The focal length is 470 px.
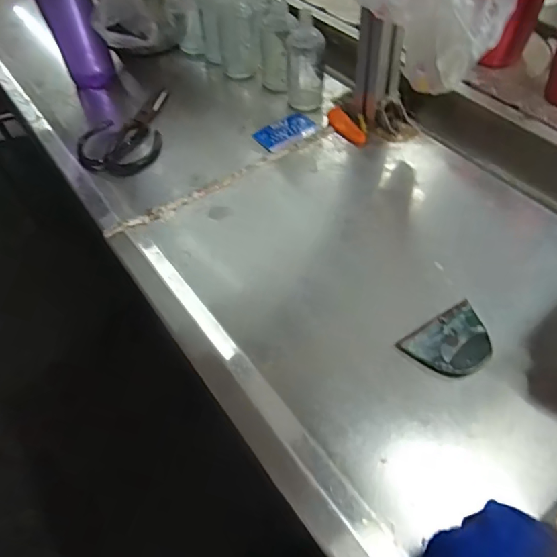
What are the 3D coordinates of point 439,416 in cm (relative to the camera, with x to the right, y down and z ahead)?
(13.3, 11.4, 39.0)

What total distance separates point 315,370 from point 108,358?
799 millimetres

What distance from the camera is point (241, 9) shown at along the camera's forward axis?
681 millimetres

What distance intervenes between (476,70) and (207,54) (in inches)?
16.54

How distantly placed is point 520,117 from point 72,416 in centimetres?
102.4

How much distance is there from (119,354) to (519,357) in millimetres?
900

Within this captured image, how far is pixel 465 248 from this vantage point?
1.682 ft

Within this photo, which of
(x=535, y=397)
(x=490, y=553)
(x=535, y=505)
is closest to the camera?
(x=490, y=553)

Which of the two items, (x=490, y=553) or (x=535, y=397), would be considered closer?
(x=490, y=553)

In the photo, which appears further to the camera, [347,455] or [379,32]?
[379,32]

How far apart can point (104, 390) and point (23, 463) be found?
8.20 inches

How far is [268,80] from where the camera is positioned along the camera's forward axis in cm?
72.7

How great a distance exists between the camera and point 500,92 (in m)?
0.626

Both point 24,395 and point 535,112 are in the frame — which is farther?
point 24,395

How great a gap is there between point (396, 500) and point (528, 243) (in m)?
0.308

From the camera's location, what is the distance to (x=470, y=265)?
0.492m

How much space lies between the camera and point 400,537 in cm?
33.4

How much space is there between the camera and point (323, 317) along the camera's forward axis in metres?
0.466

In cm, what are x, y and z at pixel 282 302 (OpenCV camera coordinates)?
(0.4, 2.5, 47.9)

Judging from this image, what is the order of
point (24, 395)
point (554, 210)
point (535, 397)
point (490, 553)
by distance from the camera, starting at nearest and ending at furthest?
point (490, 553), point (535, 397), point (554, 210), point (24, 395)

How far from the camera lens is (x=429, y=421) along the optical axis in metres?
0.389

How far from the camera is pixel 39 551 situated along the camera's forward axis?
0.906 metres

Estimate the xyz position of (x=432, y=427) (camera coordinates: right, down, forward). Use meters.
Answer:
(0.125, 0.122, 0.385)
